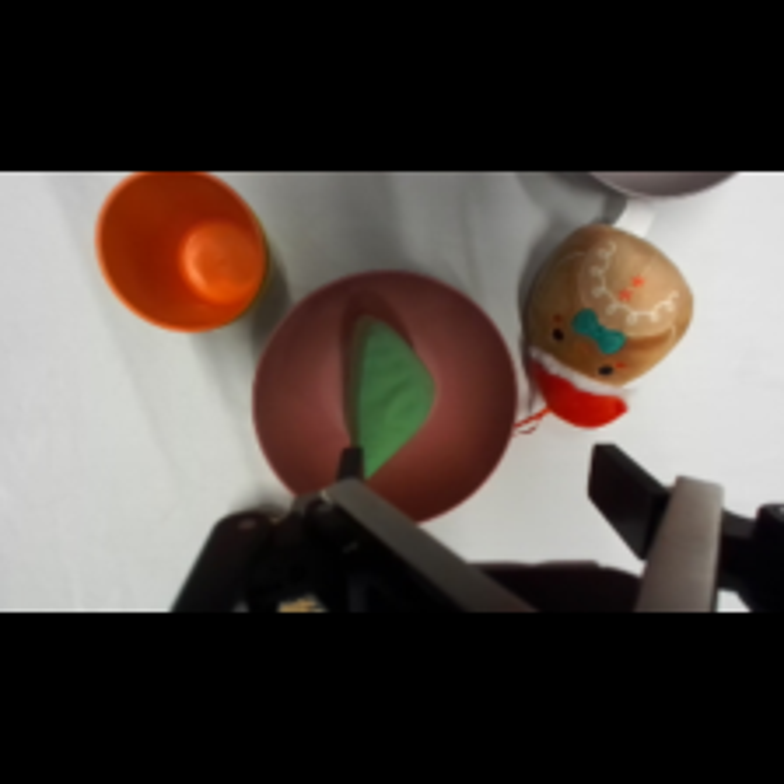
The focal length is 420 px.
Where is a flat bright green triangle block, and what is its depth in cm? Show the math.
Position in the image: (390, 400)
Edge pixels: (390, 327), (390, 456)
Span in the image = 456 - 327 = 129 px
Actual span ≈ 9.7 cm
Distance from the camera = focal length * actual span / span in the image = 420 * 9.7 / 129 = 31.6 cm
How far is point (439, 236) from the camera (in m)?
0.316
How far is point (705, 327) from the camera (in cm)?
35.2
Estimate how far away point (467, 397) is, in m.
0.321
